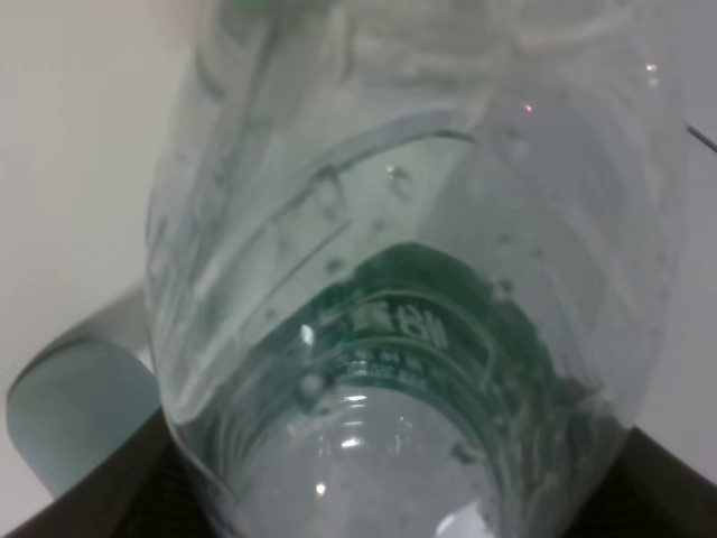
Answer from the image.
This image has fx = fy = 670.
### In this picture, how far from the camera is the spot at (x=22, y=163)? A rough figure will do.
20cm

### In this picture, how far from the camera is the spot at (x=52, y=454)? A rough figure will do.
30cm

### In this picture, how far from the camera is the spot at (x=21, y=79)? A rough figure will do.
18cm

